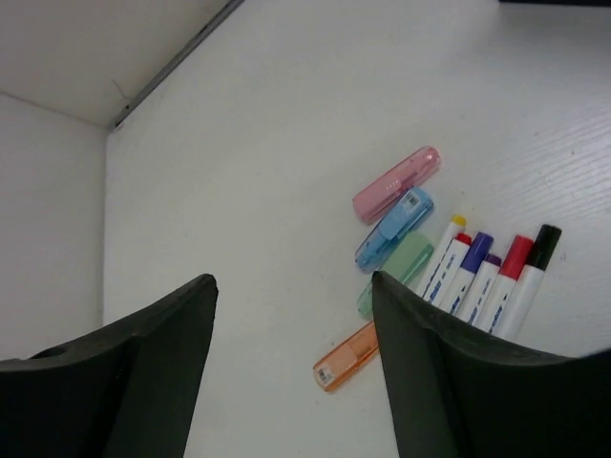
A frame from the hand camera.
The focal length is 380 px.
Right or left — which way should the gripper go to back away from the green highlighter at (410,257)? -> left
Which way, right or left, must a person slide the orange highlighter at (350,355) in this image to put it in line with the gripper? -> left
Which way — right or left — should the gripper move to line up with the pink highlighter at (376,199)? -> right
